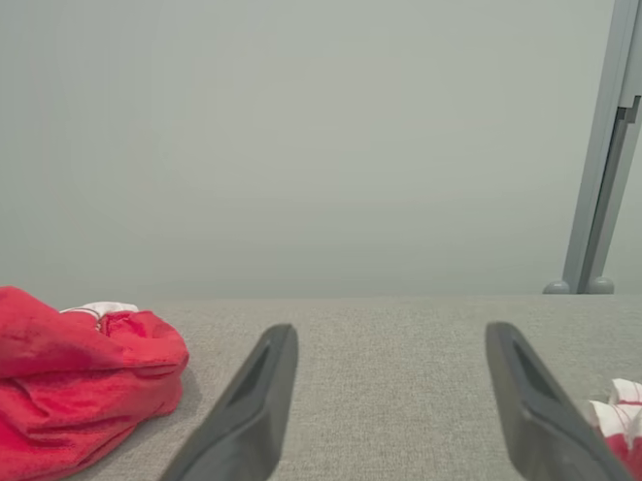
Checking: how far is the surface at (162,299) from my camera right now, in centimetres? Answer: 75.9 centimetres
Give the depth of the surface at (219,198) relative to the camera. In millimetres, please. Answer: 694 millimetres
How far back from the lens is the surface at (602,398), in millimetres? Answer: 252 millimetres
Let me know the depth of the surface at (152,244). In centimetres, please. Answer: 72.8 centimetres
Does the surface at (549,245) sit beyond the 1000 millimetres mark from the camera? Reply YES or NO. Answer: NO
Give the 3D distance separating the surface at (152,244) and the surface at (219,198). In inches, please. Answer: 4.9 inches
